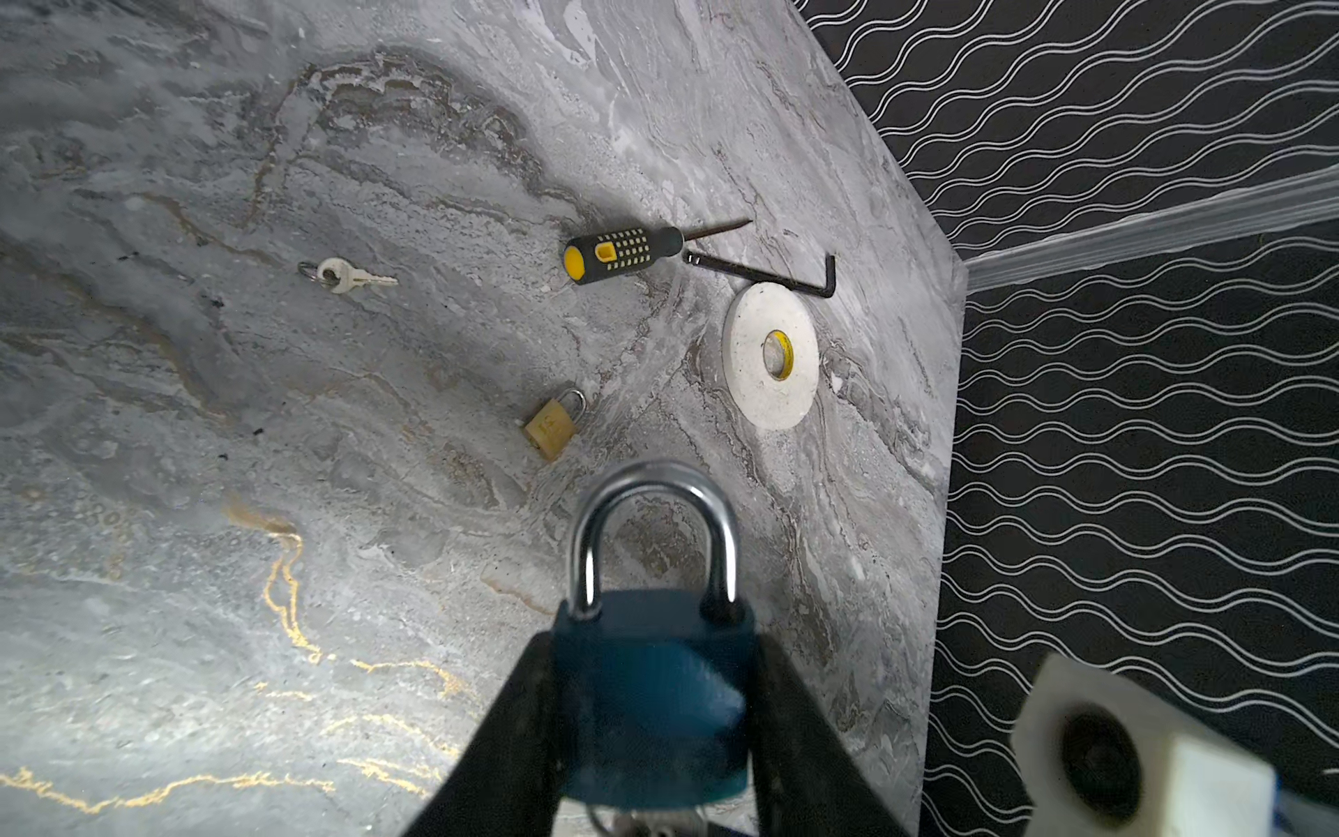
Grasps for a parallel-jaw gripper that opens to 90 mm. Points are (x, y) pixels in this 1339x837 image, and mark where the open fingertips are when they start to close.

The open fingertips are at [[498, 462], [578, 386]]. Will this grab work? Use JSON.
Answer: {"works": true}

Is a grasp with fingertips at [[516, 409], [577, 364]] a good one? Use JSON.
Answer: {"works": false, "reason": "slips"}

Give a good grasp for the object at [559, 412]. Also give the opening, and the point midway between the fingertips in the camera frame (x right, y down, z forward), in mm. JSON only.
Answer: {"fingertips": [[516, 458], [575, 405]], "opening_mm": 47, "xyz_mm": [-65, 21, 274]}

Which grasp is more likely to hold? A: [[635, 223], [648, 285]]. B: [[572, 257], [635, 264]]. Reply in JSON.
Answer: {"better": "A", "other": "too_narrow"}

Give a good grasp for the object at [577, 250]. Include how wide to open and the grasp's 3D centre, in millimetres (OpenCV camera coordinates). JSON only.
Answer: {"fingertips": [[612, 220], [632, 292]], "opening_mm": 45, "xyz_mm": [-23, -84, 309]}

